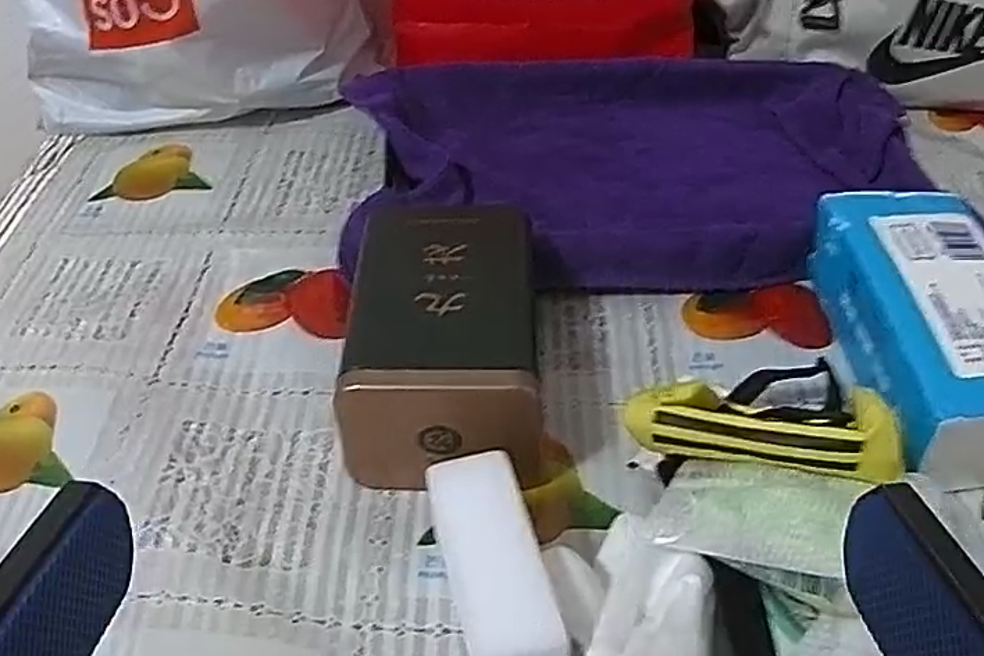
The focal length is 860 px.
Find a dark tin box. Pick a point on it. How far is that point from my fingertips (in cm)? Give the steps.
Where the fingertips would meet: pixel (488, 468), depth ≈ 13.1 cm
Dark tin box: pixel (444, 345), depth ≈ 33.3 cm
Forward = object depth - fingertip depth = 33.3 - 13.1 = 20.2 cm
Right of the fingertips ≈ -1.8 cm
Down from the fingertips ≈ 0.4 cm
Total distance = √(forward² + right² + down²) = √(20.2² + (-1.8)² + 0.4²) = 20.3 cm
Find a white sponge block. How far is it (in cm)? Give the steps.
Position in the image: (499, 574)
Opposite edges: (451, 593), (546, 566)
Apparent span = √((546 - 451)² + (593 - 566)²) = 99 px
Actual span ≈ 3.2 cm
Distance from the camera = focal length · actual span / apparent span = 860 · 3.2 / 99 = 27.8 cm
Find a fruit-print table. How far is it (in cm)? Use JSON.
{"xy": [173, 394], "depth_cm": 39.0}
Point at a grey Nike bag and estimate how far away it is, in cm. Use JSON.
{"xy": [909, 4], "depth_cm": 57.7}
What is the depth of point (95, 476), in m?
0.347
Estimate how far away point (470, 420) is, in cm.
32.6
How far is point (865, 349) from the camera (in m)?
0.382
